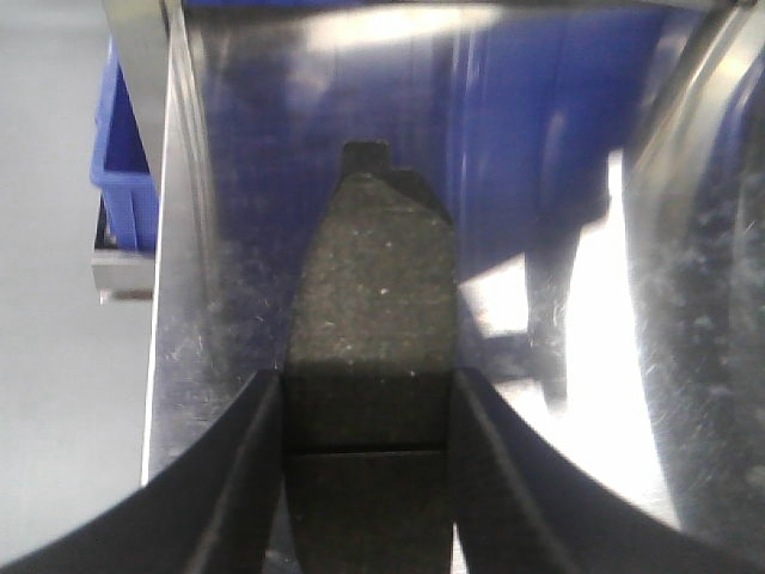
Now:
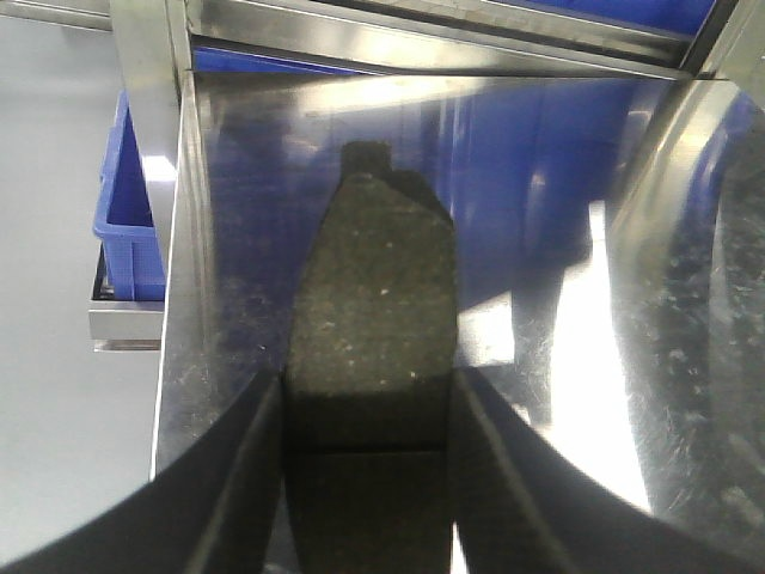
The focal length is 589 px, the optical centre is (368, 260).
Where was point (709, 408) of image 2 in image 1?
[735, 380]
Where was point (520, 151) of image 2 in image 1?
[540, 93]
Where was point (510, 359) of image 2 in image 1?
[524, 328]
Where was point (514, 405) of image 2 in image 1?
[527, 383]
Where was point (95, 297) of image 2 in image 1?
[97, 246]
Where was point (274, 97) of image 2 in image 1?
[271, 33]
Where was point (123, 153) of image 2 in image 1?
[118, 92]
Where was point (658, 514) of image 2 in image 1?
[675, 498]
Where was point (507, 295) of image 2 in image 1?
[520, 258]
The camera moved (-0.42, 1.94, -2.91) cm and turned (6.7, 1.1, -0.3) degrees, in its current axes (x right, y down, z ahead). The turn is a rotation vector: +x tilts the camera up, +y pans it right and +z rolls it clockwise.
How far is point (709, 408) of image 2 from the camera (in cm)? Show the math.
In image 1: (735, 380)
Lens distortion: small
Without the rotation = (735, 380) rotated by (-6.7, -1.1, 0.3) degrees = (730, 454)
Shift in y = 454 − 408 = 46 px
Pixels from centre = 454 − 260 = 194 px
Depth = (focal length × move down − pixels from centre × move ahead) / shift = (589 × 1.94 − 194 × (-2.91)) / 46 = (1142.66 − (-564.54)) / 46 = 1707.2 / 46 = 37.1 cm
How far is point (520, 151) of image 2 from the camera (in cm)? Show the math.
In image 1: (540, 93)
Lens distortion: small
Without the rotation = (540, 93) rotated by (-6.7, -1.1, 0.3) degrees = (524, 167)
Shift in y = 167 − 151 = 16 px
Pixels from centre = 167 − 260 = -93 px
Depth = (focal length × move down − pixels from centre × move ahead) / shift = (589 × 1.94 − (-93) × (-2.91)) / 16 = (1142.66 − 270.63) / 16 = 872.03 / 16 = 54.5 cm
